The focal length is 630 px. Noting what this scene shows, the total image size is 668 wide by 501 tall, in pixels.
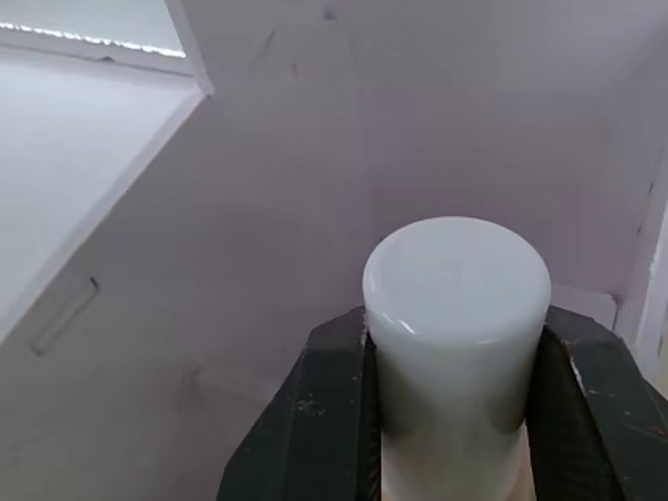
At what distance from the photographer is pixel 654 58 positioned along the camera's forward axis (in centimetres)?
17.6

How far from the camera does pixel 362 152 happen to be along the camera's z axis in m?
0.240

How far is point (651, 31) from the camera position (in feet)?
0.569

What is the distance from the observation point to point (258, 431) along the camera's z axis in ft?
0.220

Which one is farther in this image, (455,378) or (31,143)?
(31,143)

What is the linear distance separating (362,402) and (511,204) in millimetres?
175

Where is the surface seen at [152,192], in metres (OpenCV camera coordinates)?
(-0.040, -0.013, 0.145)

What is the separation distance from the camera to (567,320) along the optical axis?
0.082 metres

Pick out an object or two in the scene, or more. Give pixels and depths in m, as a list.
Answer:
- white cap [455,288]: 0.080 m

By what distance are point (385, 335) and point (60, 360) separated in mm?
77

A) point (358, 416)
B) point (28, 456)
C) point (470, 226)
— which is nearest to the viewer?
point (358, 416)

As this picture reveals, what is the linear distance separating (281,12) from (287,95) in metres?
0.023

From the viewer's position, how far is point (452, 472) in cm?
8.9

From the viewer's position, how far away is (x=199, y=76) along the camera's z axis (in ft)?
0.516

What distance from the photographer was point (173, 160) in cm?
15.0

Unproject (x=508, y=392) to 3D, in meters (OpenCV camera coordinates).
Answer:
(0.023, 0.019, 0.082)

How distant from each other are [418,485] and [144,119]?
0.363ft

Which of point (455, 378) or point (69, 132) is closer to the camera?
point (455, 378)
